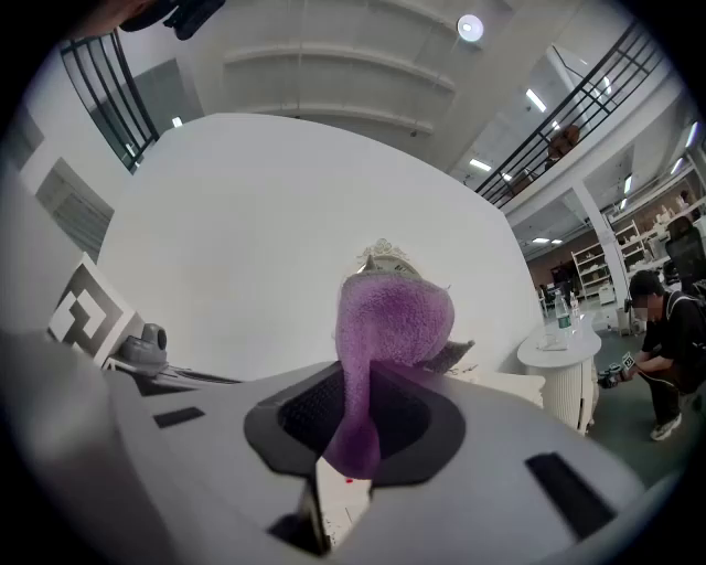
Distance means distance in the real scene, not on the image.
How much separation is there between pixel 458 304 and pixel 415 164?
1234 millimetres

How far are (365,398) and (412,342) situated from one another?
0.047m

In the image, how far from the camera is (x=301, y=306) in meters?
0.714

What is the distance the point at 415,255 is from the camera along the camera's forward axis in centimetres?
93.0

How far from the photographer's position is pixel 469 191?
54.25 inches

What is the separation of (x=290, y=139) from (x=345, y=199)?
78.2cm

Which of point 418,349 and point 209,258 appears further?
point 209,258

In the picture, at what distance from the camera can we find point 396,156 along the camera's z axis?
125.1cm

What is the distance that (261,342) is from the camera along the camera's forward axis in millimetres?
629

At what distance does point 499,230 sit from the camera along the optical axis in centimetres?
131.2

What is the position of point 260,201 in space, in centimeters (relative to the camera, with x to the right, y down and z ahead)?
(-54.1, -45.0, 82.1)

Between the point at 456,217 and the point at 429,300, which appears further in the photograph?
the point at 456,217

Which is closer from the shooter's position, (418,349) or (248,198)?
(418,349)

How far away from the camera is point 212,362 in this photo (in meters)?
0.547

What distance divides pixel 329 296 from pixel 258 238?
0.462 meters

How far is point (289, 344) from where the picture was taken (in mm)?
656

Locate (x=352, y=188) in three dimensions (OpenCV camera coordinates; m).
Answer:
(-0.025, -0.594, 0.990)

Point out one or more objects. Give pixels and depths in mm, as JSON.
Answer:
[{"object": "cloth", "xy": [392, 326], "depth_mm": 94}]
